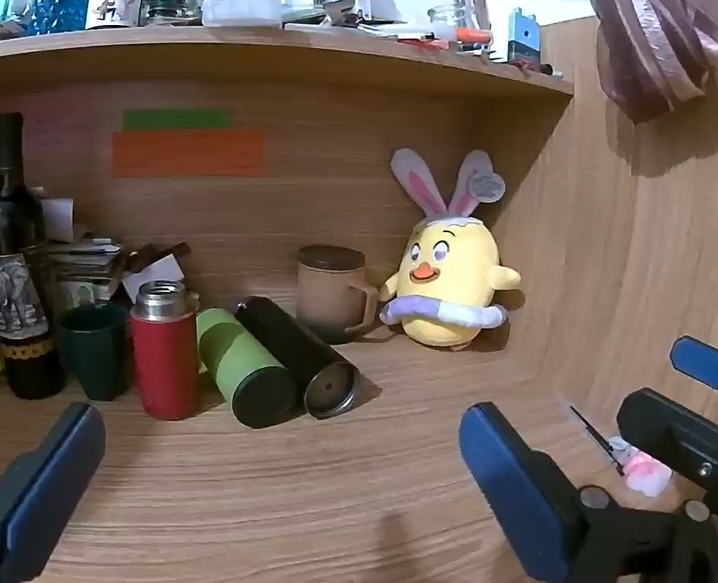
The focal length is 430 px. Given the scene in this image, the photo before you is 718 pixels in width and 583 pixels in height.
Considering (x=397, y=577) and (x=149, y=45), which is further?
(x=149, y=45)

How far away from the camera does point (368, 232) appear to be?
2.073 feet

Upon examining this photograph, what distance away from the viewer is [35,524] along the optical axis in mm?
56

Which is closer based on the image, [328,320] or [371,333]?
[328,320]

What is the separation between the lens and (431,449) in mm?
380

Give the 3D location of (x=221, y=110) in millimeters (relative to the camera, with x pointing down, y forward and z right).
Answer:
(-236, 498, -171)

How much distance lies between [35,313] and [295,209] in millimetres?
364

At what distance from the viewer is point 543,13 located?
0.50 metres

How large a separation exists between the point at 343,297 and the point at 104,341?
0.29 m

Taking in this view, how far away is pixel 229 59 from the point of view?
35.9 centimetres

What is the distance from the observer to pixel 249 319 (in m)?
0.49

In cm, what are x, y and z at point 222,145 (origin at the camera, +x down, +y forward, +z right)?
(-19.2, 51.5, -17.3)

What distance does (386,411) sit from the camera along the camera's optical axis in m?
0.43

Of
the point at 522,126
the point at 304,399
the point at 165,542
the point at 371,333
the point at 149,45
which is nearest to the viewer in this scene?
the point at 165,542

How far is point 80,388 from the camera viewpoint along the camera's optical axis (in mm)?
381

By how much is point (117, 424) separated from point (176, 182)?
0.32 m

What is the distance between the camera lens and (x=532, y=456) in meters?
0.09

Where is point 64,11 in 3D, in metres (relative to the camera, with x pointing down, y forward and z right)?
(-0.257, 0.253, -0.251)

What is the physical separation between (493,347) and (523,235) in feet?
0.55

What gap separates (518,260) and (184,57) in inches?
18.72

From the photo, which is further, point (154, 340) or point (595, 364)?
point (595, 364)

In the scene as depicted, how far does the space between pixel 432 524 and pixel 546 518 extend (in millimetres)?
256

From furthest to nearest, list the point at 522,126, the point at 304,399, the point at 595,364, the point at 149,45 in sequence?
the point at 522,126 > the point at 595,364 > the point at 304,399 > the point at 149,45
